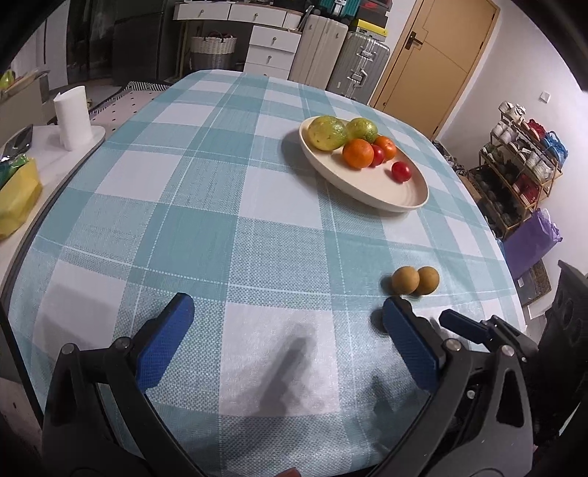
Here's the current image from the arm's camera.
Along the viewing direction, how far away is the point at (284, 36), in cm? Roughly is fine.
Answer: About 114 centimeters.
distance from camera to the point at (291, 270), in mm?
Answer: About 172 millimeters.
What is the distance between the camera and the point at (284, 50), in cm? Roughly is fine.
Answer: About 123 centimeters.
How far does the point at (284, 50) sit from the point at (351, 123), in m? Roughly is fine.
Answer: About 1.46 meters.
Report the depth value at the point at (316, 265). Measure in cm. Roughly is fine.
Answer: About 18 centimeters.
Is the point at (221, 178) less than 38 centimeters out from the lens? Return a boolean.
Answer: True
